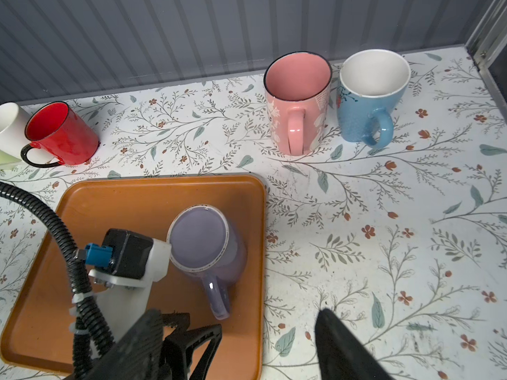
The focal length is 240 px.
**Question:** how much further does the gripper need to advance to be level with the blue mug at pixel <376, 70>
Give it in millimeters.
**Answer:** 299

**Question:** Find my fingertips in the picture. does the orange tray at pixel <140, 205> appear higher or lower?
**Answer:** Higher

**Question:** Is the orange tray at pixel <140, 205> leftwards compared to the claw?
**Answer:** Yes

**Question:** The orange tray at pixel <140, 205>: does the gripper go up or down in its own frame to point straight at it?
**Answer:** down

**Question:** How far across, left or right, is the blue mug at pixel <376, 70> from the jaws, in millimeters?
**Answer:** right 196

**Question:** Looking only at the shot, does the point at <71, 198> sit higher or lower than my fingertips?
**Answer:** Higher

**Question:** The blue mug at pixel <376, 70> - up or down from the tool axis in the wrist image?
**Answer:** up

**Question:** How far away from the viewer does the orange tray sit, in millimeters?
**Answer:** 404

